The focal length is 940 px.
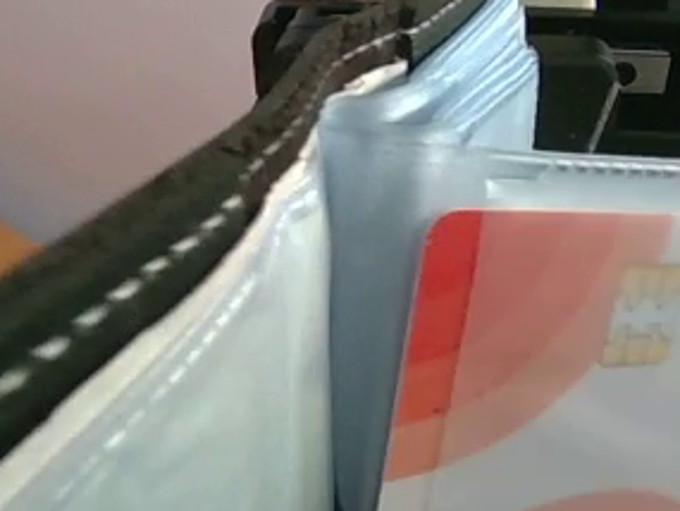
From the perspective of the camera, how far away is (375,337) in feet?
0.297

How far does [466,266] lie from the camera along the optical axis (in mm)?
91

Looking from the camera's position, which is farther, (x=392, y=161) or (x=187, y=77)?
(x=187, y=77)

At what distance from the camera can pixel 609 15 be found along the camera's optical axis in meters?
0.204

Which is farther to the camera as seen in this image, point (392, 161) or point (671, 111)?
point (671, 111)

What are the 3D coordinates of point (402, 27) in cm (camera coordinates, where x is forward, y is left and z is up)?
(9.2, -0.6, 2.2)

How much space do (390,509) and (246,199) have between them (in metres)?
0.043

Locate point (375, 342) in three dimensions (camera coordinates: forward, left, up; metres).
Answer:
(0.091, -0.004, -0.008)

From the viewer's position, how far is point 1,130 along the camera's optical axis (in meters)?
0.869

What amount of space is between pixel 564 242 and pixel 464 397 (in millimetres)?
19

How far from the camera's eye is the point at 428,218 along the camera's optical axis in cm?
8.8

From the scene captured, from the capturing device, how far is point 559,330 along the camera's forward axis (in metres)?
0.099

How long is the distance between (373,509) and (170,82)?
764mm

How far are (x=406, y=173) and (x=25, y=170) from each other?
0.843 metres

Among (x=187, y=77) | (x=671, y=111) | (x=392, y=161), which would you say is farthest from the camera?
(x=187, y=77)

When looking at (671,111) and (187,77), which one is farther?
(187,77)

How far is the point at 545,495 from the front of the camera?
0.352ft

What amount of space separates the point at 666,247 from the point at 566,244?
0.013 metres

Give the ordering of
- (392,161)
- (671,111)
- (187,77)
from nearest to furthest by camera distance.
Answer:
1. (392,161)
2. (671,111)
3. (187,77)

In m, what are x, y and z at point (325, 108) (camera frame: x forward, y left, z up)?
(0.086, 0.001, 0.013)

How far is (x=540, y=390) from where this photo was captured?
10.1cm

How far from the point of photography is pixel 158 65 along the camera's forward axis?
82.3 centimetres
